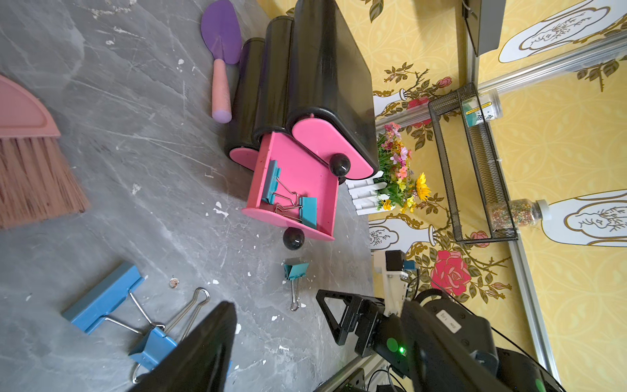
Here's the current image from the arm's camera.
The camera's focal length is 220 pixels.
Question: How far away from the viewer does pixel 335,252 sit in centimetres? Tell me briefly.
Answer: About 55.4 centimeters.

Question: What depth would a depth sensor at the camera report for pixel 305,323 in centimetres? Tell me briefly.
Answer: That's 41.6 centimeters.

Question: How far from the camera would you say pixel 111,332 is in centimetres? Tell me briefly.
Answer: The camera is 19.6 centimeters from pixel 111,332.

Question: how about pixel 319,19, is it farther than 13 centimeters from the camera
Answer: Yes.

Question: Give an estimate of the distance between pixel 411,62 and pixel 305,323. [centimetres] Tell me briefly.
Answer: Roughly 71.6 centimeters in a straight line.

